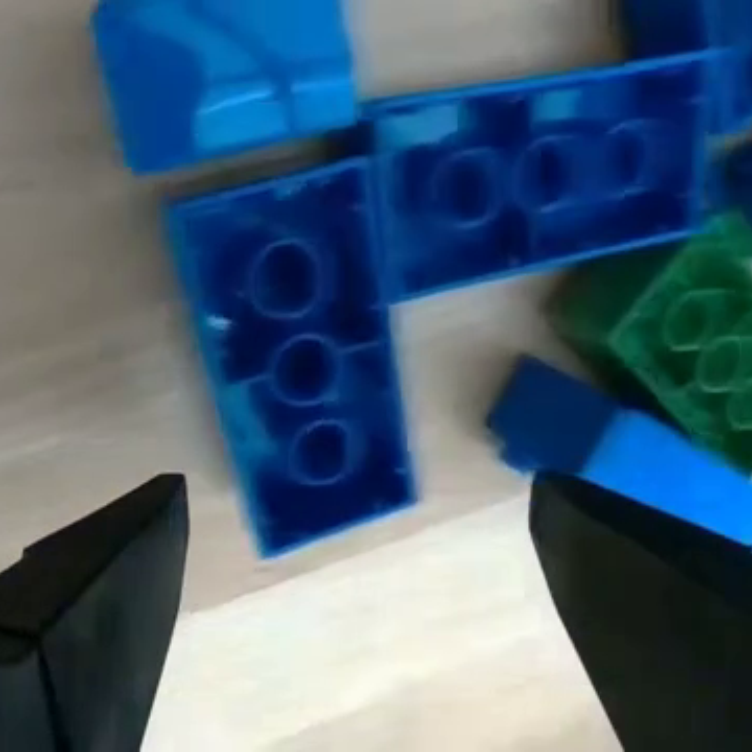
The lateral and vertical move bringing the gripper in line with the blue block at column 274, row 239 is 1.3 cm left and 4.0 cm up.
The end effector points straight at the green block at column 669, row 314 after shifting 6.4 cm right and 2.1 cm up.
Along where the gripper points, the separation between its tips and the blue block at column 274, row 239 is 0.7 cm.
